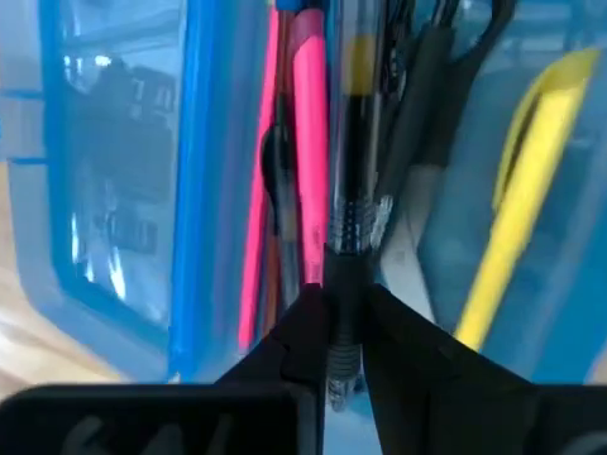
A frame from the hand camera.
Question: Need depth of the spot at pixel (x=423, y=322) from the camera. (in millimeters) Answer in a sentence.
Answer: In this image, the depth of the spot at pixel (x=423, y=322) is roughly 80 mm.

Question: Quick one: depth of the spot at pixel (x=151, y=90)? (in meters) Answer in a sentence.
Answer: The estimated depth of the spot at pixel (x=151, y=90) from the camera is 0.195 m.

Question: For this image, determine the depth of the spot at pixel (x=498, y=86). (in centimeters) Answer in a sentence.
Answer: The distance between the lens and the spot at pixel (x=498, y=86) is 13.7 cm.

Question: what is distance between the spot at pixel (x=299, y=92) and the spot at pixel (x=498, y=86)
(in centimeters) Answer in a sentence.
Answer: Measured in 3D, the distance from the spot at pixel (x=299, y=92) to the spot at pixel (x=498, y=86) is 6.6 cm.

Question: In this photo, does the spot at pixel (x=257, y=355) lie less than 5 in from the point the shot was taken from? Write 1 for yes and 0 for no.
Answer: 1

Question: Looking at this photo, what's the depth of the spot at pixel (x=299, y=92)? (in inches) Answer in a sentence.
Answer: The spot at pixel (x=299, y=92) sits 5.6 in from the camera.

